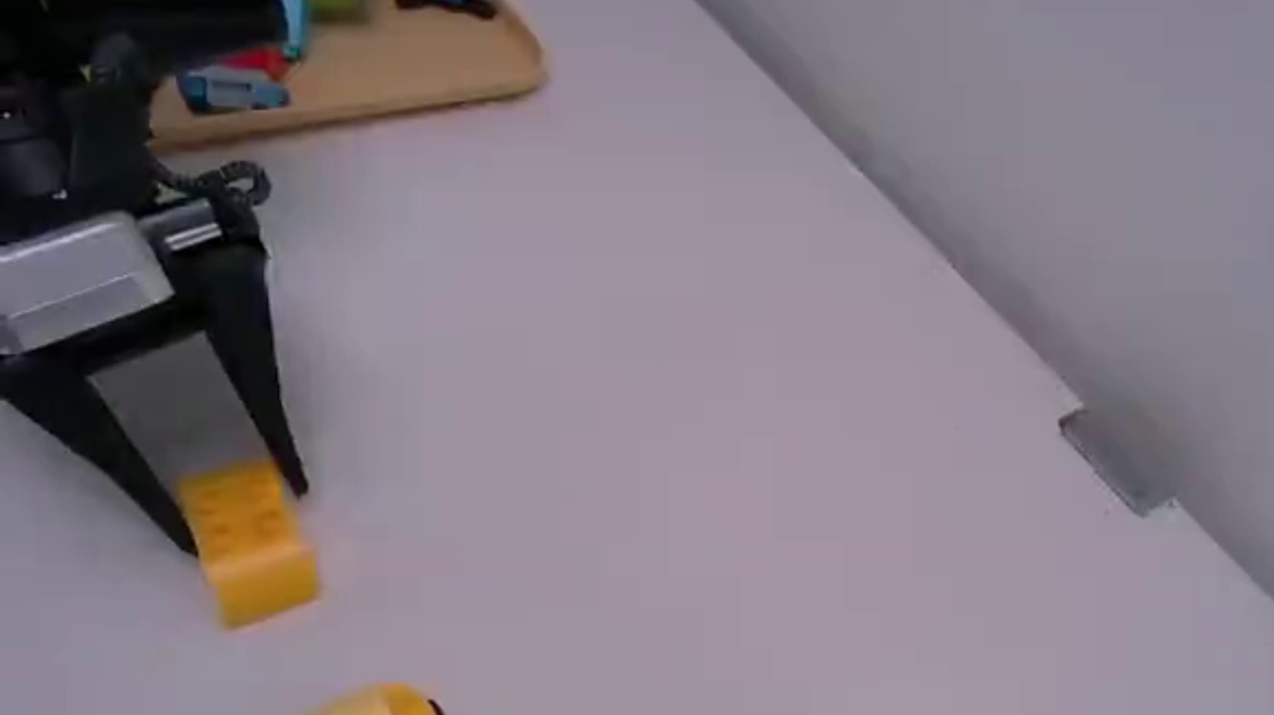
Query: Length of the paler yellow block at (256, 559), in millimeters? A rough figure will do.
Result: about 55 mm
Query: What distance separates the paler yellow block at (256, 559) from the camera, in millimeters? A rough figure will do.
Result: about 292 mm
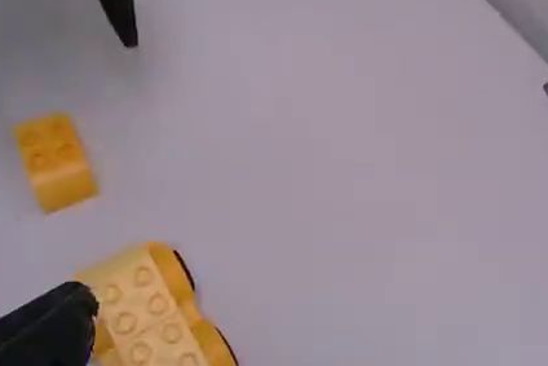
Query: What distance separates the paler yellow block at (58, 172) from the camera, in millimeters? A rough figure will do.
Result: about 290 mm
